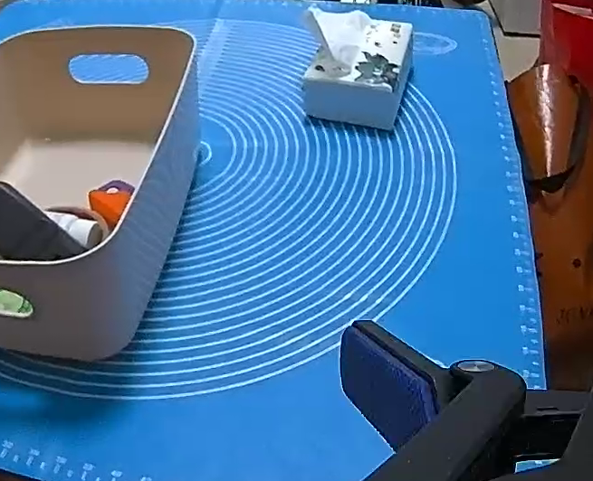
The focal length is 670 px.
**Question:** how much behind pixel (238, 473) is pixel (387, 236)
Report lengths in meters.
**Answer:** 0.146 metres.

